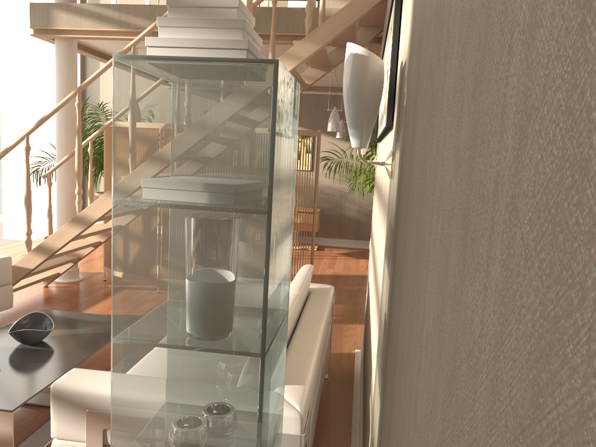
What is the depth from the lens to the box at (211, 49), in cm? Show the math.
Opposite edges: (146, 45), (258, 49)
Physical size across the view ~ 26.8 cm
Size in pixels = sqrt((258 - 146)**2 + (49 - 45)**2) = 112 px
Focal length ~ 520 px
Distance from the camera = focal length * physical size / size in pixels = 520 * 26.8 / 112 = 124.4 cm
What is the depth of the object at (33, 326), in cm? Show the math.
Opposite edges: (17, 340), (48, 315)
Physical size across the view ~ 22.3 cm
Size in pixels = sqrt((48 - 17)**2 + (340 - 315)**2) = 40 px
Distance from the camera = focal length * physical size / size in pixels = 520 * 22.3 / 40 = 289.9 cm
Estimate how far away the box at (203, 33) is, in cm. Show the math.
Opposite edges: (157, 23), (259, 36)
Physical size across the view ~ 24.7 cm
Size in pixels = sqrt((259 - 157)**2 + (36 - 23)**2) = 103 px
Distance from the camera = focal length * physical size / size in pixels = 520 * 24.7 / 103 = 124.7 cm
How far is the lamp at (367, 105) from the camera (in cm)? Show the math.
Opposite edges: (360, 45), (370, 165)
Physical size across the view ~ 32.3 cm
Size in pixels = sqrt((370 - 360)**2 + (165 - 45)**2) = 120 px
Distance from the camera = focal length * physical size / size in pixels = 520 * 32.3 / 120 = 140.0 cm
